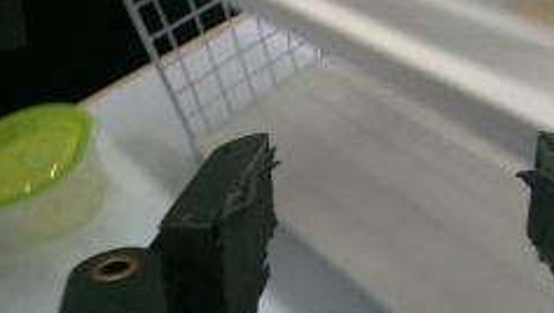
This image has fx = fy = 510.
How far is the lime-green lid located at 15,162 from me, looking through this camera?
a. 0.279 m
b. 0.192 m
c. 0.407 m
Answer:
c.
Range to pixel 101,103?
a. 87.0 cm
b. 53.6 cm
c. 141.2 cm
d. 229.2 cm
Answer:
b.
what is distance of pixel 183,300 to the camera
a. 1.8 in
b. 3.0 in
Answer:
b.
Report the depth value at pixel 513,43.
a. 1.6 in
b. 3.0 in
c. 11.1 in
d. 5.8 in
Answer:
d.
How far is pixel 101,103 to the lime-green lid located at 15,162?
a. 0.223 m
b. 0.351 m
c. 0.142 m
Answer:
c.
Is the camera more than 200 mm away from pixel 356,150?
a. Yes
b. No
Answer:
a.
